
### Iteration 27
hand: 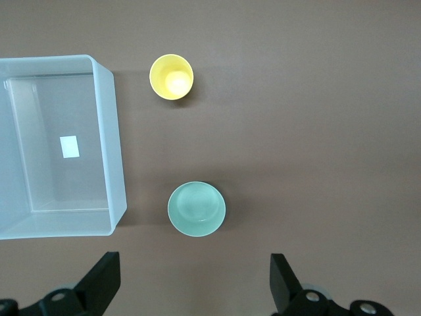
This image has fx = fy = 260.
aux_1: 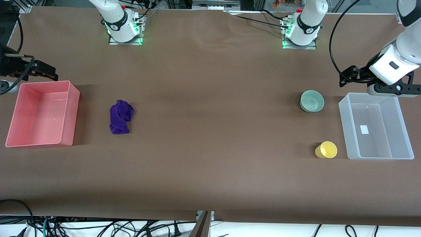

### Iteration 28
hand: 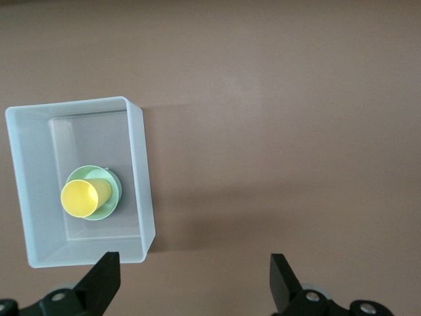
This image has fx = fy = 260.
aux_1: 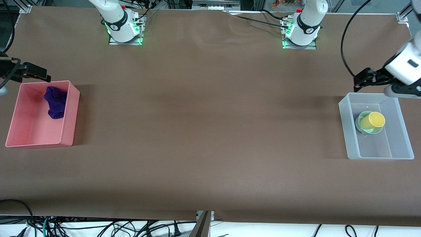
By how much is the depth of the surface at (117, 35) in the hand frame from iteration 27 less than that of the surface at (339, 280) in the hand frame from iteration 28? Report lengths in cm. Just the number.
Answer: 7.7
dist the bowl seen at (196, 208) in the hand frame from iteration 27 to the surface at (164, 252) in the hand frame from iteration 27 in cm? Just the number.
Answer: 13.1
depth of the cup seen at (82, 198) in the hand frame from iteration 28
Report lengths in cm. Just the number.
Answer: 52.4
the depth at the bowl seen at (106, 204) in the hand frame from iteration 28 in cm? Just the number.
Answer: 56.9
